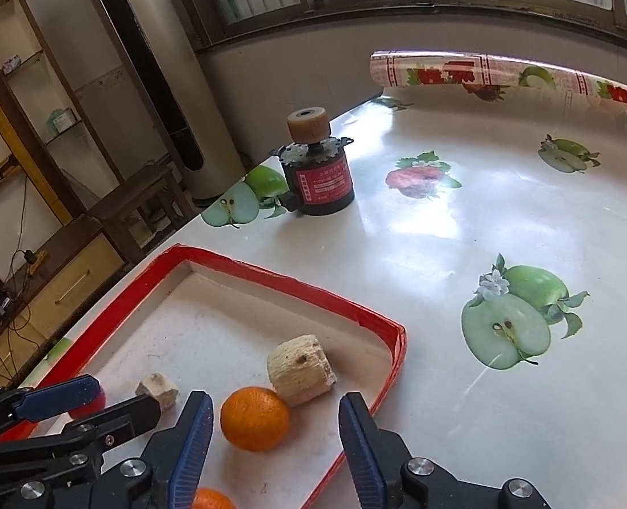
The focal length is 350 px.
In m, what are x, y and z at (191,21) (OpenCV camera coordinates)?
(-0.619, -1.339, 1.574)

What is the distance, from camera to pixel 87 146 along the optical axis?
61.91 inches

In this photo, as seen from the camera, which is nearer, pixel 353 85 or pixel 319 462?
pixel 319 462

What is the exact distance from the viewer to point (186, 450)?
76mm

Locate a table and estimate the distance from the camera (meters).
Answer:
(493,237), 0.247 meters

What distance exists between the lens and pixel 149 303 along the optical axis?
261mm

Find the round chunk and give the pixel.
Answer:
[302,361]

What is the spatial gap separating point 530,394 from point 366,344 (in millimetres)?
101

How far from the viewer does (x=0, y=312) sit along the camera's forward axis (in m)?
1.15

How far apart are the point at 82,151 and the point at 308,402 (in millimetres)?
1970

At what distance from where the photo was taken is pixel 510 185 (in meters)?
0.29

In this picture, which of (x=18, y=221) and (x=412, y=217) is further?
(x=18, y=221)

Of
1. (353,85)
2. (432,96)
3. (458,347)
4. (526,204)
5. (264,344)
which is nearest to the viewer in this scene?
(458,347)

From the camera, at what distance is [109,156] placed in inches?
64.79

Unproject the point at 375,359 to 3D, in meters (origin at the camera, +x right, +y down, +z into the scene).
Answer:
(0.036, 0.058, 0.192)

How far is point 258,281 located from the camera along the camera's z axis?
234 mm

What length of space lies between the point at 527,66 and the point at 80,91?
6.657 ft

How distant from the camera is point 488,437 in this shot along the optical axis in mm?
144

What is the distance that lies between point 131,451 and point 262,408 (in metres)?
0.10
